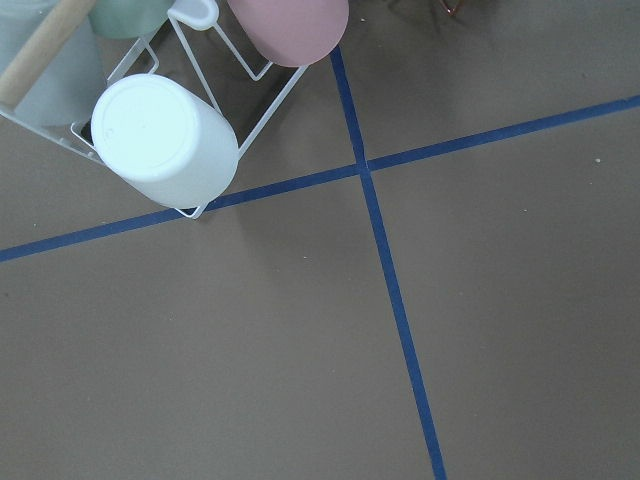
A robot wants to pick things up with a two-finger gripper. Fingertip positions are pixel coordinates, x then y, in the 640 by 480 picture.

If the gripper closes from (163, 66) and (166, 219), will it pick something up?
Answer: Yes

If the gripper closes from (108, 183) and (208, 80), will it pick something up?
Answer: Yes

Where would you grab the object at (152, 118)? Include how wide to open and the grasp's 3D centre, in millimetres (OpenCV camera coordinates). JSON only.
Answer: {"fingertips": [[126, 200], [212, 85]], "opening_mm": 83, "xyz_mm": [-87, -58, 268]}

